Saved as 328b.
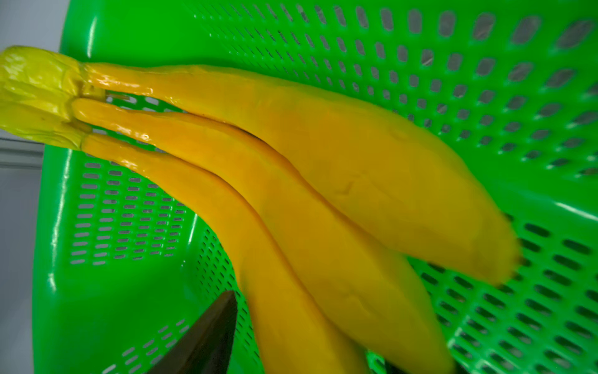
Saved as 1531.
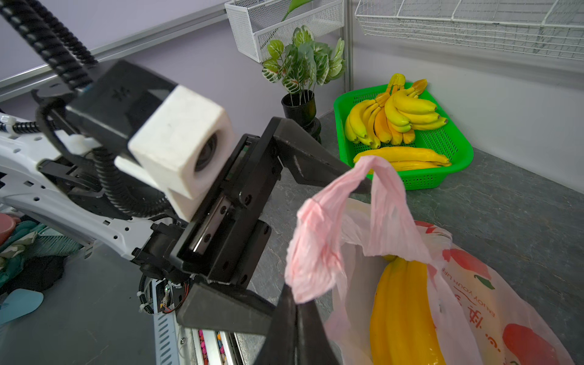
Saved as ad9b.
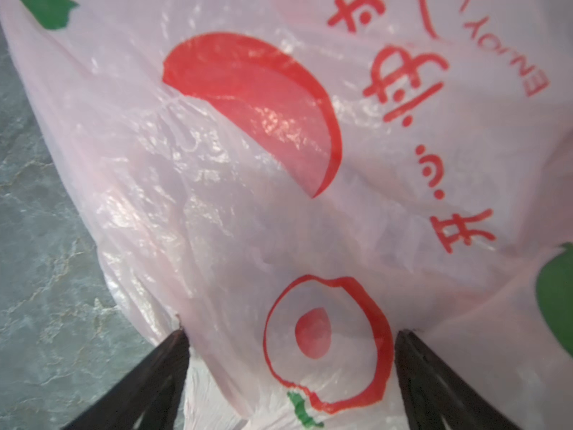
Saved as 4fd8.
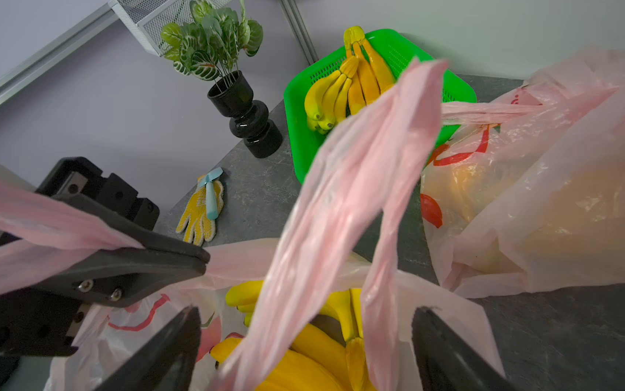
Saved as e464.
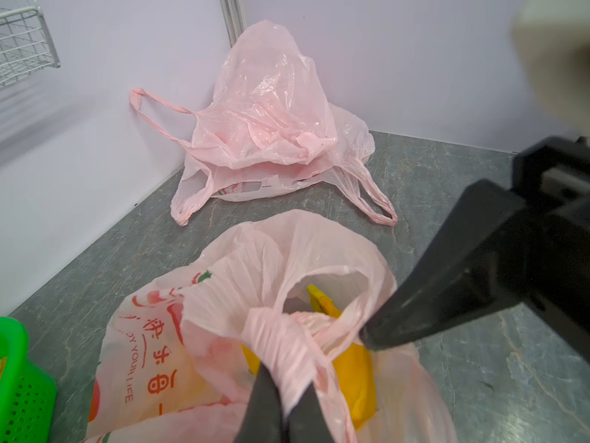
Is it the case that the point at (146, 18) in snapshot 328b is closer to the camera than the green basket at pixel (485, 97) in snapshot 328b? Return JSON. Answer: {"value": false}
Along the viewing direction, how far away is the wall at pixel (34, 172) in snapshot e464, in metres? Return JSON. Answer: {"value_m": 0.365}
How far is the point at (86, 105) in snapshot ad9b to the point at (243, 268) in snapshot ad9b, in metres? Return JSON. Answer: {"value_m": 0.094}
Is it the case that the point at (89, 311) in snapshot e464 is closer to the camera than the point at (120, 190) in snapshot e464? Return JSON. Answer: {"value": true}
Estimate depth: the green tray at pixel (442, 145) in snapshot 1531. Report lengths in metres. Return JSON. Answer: {"value_m": 0.498}
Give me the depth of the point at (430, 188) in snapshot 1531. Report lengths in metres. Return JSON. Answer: {"value_m": 0.486}
